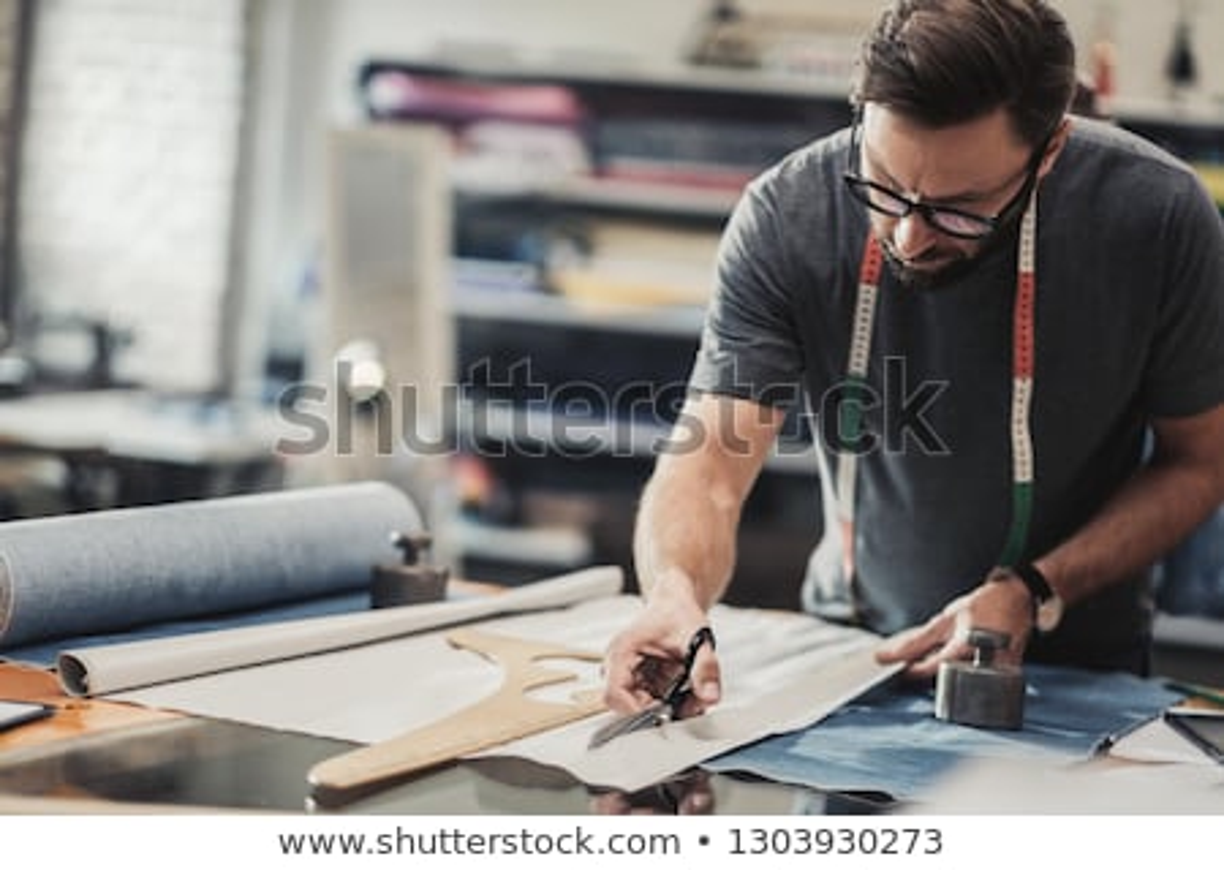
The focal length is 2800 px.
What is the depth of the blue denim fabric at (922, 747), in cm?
232.9
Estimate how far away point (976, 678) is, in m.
2.380
